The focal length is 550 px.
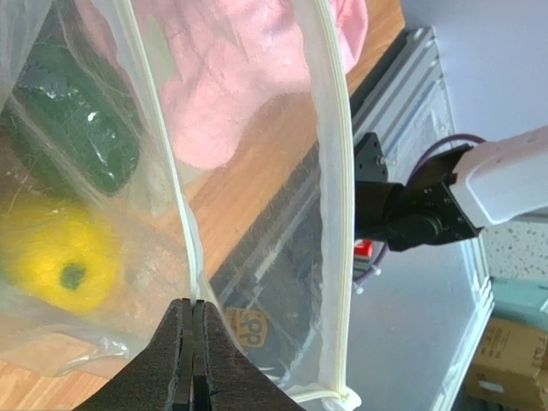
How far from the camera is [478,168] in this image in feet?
1.594

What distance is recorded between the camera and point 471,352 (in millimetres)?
1060

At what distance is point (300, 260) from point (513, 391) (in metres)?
3.542

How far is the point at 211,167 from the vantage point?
0.362 meters

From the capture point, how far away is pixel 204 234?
458mm

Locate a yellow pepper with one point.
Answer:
[54, 257]

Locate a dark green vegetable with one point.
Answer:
(85, 125)

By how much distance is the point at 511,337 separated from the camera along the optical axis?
3526mm

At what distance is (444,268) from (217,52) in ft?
2.299

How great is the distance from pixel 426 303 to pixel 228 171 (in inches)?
19.77

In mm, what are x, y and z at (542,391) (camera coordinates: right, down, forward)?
(1592, 1124, 3469)

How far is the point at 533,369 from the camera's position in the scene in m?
3.379

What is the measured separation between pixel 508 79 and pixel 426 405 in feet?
1.652

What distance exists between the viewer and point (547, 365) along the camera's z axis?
350.6cm

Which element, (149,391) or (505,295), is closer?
(149,391)

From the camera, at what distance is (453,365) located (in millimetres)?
981

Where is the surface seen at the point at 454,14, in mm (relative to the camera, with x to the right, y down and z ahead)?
(226, -242, 760)

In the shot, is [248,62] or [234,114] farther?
[234,114]

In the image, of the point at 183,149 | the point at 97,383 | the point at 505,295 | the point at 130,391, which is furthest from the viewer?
the point at 505,295
